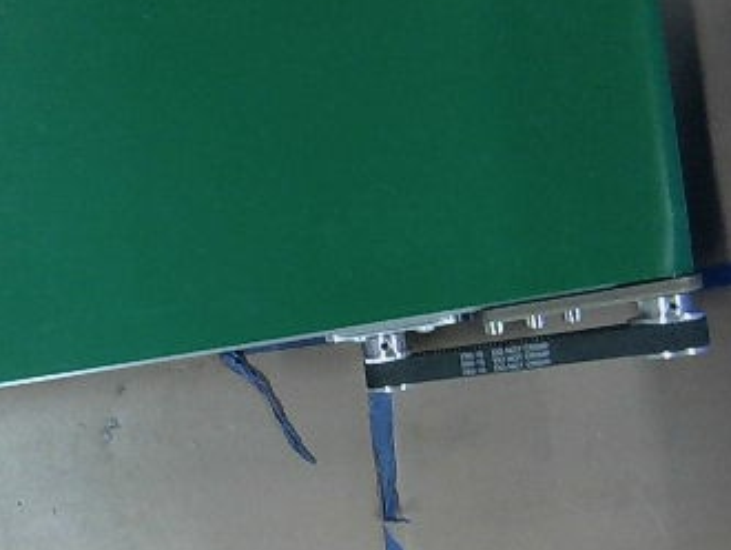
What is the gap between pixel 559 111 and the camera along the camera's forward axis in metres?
0.38

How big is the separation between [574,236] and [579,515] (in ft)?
0.46

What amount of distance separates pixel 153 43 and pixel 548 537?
26.3 cm

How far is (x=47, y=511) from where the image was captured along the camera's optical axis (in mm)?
434

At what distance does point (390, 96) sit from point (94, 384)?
0.584ft

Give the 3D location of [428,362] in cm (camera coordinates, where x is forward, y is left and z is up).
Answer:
(39.7, -2.4, -3.4)

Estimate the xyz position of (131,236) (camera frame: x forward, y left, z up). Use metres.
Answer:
(0.368, 0.084, 0.014)

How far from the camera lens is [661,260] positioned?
380 millimetres

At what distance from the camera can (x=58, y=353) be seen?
14.32 inches

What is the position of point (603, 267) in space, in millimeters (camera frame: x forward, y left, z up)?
(379, -84, 2)

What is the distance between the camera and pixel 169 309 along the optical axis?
1.205ft

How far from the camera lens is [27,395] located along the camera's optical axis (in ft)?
1.43

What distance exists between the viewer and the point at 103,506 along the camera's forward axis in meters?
0.44

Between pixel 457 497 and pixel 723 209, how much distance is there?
6.51 inches

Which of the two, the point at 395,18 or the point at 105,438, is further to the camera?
the point at 105,438

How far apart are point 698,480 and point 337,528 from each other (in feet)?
0.51

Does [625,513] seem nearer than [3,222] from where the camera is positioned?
No

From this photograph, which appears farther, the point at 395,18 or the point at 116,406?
the point at 116,406

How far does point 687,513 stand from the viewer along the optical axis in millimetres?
456

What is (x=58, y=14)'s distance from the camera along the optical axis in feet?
1.21

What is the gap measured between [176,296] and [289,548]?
0.14m
